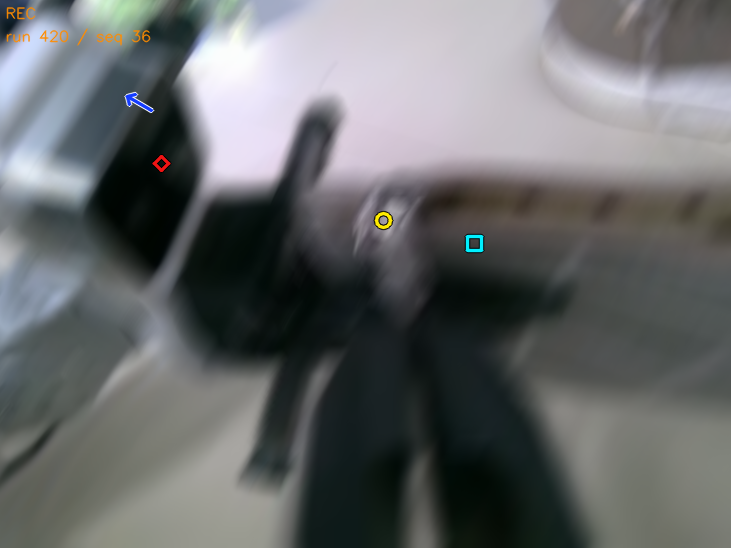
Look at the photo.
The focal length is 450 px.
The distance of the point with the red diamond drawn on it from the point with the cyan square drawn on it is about 70 mm.
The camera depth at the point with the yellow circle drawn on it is 87 mm.
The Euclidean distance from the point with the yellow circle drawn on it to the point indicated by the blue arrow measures 54 mm.
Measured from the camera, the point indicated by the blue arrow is 85 mm away.
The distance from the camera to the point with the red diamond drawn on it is 100 mm.
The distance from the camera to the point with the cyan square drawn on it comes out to 86 mm.
